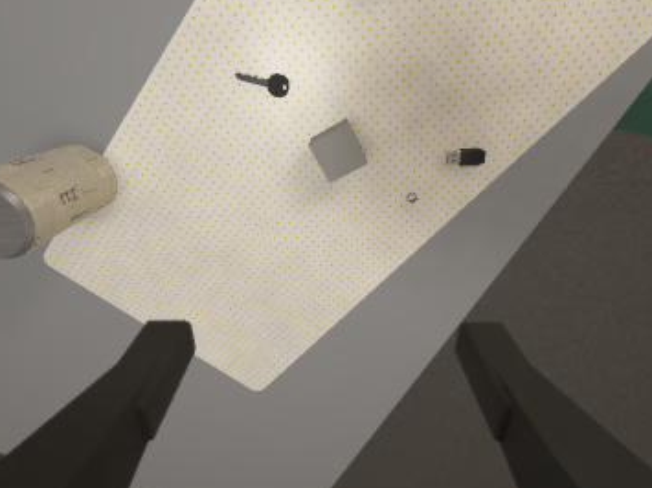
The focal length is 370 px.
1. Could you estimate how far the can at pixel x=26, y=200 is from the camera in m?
around 0.273 m
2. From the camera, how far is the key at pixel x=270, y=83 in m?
around 0.337 m
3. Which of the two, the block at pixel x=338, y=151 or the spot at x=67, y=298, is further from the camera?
the spot at x=67, y=298
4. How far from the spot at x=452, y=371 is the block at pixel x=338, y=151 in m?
around 1.435 m
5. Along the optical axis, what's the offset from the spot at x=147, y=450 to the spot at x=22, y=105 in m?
around -0.205 m
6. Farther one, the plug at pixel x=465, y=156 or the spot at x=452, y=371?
the spot at x=452, y=371
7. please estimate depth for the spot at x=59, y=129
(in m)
around 0.364 m
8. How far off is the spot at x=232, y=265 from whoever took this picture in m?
around 0.420 m
